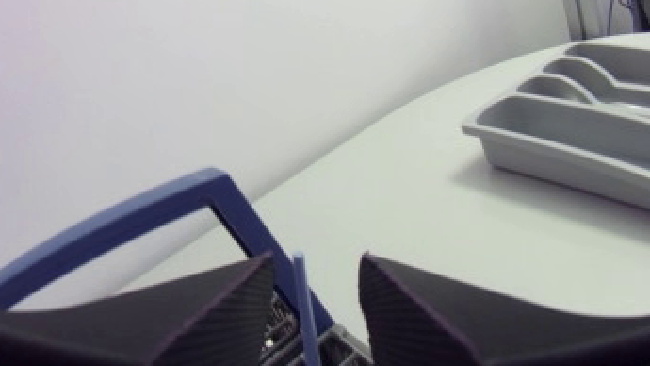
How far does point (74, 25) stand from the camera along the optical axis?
17.37 inches

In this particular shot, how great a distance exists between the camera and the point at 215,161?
590mm

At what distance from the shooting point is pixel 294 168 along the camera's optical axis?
2.176 ft

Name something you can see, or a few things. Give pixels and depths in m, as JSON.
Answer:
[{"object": "blue handle", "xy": [108, 234], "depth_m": 0.118}]

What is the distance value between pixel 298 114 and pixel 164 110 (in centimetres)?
20.6

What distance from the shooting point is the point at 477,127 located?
0.43 metres

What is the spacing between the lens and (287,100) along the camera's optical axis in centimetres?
63.2

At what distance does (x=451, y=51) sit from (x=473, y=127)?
0.44 m

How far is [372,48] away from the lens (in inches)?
27.46

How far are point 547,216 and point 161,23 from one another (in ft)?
1.66

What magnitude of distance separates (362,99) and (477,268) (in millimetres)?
431

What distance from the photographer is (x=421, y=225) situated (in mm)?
423

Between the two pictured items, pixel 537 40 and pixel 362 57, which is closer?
pixel 362 57

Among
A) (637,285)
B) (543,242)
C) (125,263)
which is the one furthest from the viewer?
(125,263)

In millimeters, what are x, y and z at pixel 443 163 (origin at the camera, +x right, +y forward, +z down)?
(145, 509, -23)

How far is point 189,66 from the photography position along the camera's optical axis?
540 mm

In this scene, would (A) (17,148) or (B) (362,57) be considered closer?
(A) (17,148)

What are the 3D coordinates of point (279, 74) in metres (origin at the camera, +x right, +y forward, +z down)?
(-0.067, 0.617, -0.160)
